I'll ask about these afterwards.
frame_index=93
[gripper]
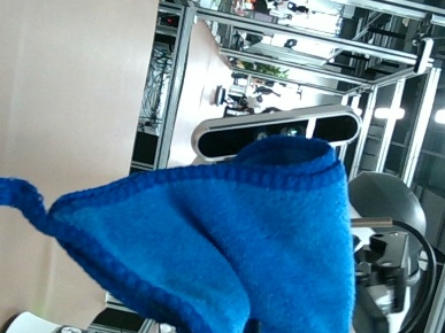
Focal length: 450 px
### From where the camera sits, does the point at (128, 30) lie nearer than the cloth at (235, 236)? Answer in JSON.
{"estimate": false}

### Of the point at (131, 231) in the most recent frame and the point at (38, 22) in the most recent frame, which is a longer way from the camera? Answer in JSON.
{"estimate": "point at (38, 22) in the most recent frame"}

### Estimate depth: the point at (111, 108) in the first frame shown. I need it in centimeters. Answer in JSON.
{"estimate_cm": 123.2}

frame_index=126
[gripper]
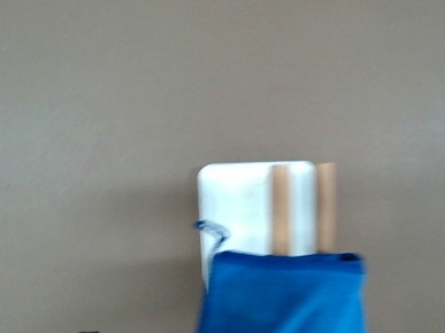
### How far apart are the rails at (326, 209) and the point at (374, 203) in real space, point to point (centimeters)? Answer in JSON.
{"estimate_cm": 5.2}

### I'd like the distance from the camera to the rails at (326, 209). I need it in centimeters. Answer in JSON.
{"estimate_cm": 43.0}

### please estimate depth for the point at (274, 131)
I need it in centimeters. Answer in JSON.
{"estimate_cm": 42.4}

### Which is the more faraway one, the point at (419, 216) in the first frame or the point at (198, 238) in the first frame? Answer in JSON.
{"estimate": "point at (419, 216) in the first frame"}

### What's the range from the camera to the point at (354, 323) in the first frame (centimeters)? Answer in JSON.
{"estimate_cm": 27.6}

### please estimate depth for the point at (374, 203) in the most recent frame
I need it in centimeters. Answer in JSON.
{"estimate_cm": 43.8}

